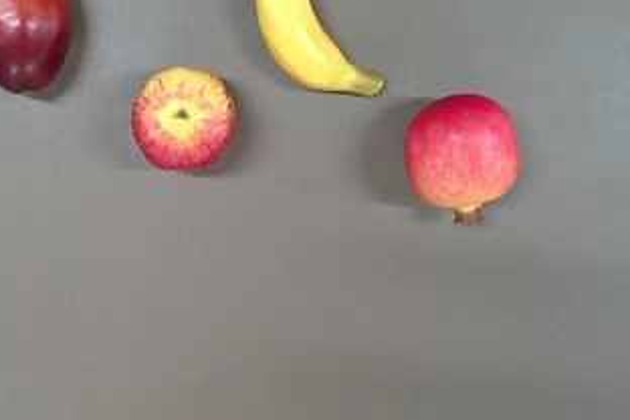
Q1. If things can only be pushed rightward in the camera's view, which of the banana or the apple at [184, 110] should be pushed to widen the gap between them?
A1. The banana

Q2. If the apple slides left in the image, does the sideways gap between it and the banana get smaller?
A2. No

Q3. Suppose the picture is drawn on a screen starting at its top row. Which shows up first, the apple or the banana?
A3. The banana

